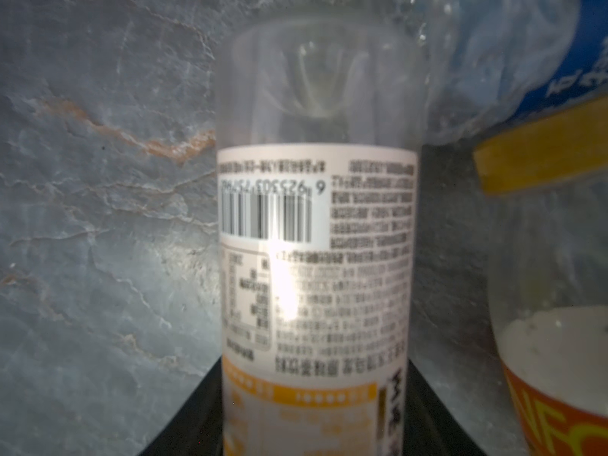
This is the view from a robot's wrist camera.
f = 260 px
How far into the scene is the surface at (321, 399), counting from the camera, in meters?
About 0.056m from the camera.
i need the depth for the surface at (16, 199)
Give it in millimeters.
Around 131mm.
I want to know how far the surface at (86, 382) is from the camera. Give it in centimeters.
Maybe 14.0cm.
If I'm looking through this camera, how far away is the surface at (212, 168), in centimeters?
Approximately 11.7cm.
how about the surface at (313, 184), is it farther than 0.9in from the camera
yes
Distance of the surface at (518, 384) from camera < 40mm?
no
